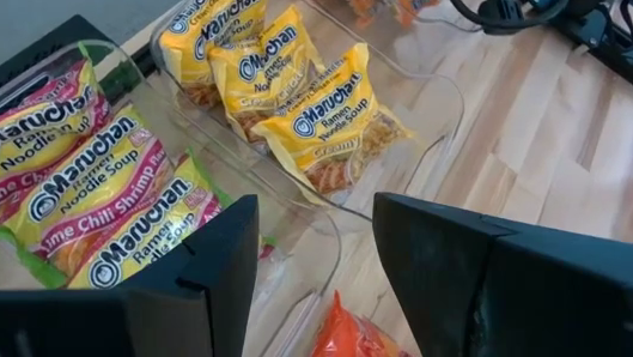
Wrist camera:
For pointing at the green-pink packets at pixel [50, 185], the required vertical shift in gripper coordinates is down.
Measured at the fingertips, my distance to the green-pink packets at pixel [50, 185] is 22.4 centimetres.
